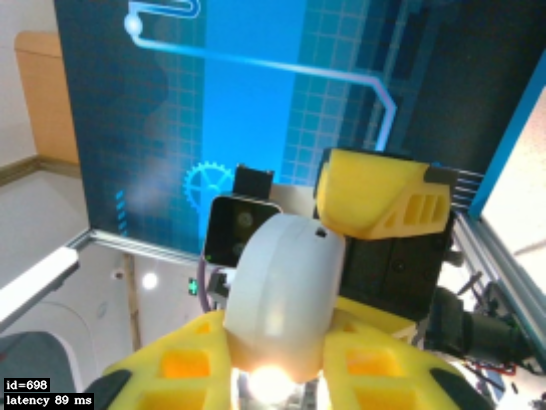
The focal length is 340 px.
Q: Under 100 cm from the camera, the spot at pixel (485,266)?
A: Yes.
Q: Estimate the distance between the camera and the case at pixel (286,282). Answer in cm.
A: 7.8
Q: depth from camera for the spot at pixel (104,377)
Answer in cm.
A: 6.0
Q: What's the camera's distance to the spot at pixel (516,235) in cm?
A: 50.7
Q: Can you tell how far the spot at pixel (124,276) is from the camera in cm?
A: 341.5
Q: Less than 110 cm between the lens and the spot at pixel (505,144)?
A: Yes.
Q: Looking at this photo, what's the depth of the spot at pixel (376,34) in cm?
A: 60.0
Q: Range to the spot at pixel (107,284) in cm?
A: 326.4
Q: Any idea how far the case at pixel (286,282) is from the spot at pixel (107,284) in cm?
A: 365.9
